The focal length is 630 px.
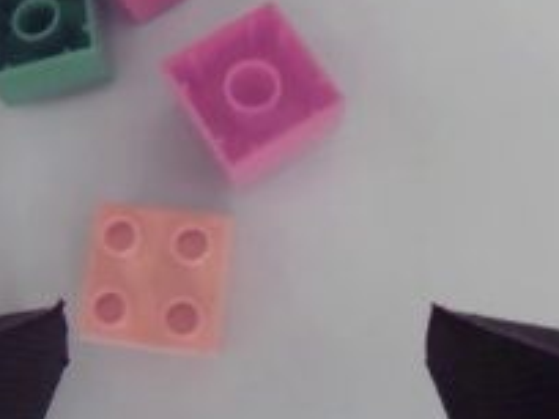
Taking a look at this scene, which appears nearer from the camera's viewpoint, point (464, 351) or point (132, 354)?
point (464, 351)

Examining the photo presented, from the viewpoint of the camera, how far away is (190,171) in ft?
0.521

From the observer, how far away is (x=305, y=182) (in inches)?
6.23

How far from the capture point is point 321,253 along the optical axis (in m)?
0.155

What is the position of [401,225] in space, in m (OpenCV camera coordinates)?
(0.031, 0.004, 0.156)

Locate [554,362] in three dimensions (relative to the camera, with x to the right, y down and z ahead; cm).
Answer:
(3.3, 1.9, 6.9)

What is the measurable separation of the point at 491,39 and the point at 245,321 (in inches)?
4.09

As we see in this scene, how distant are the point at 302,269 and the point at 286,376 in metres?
0.027

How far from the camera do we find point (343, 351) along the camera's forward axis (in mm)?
149

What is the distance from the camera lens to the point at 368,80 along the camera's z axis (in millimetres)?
164

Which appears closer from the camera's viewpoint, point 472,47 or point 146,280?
point 146,280

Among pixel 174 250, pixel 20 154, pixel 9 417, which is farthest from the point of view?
pixel 20 154

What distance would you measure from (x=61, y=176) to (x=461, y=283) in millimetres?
107

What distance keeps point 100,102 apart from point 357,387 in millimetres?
100

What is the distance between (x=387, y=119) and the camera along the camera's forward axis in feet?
0.531

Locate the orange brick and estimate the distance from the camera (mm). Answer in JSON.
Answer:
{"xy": [157, 280], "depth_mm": 135}

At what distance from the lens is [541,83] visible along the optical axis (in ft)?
0.539

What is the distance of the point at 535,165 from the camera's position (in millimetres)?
159
